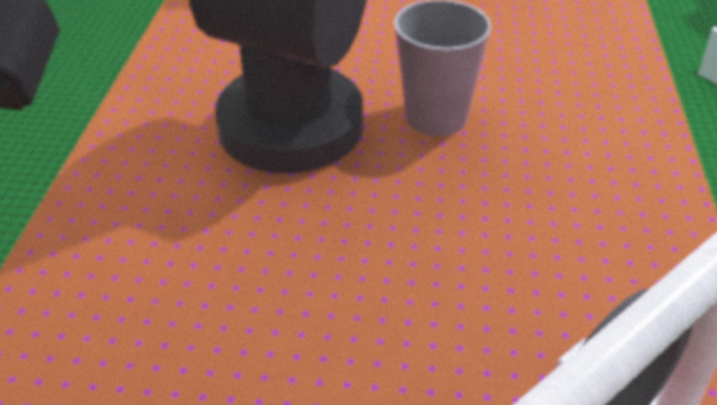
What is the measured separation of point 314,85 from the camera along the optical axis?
0.722 meters

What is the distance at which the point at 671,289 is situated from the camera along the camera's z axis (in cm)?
39.0

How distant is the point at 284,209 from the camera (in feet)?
2.340

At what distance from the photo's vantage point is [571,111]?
81.3 cm

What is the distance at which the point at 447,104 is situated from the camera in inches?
29.63

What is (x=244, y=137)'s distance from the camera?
0.730 meters

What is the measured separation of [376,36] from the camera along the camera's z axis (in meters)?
0.918

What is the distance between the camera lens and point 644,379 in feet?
1.566
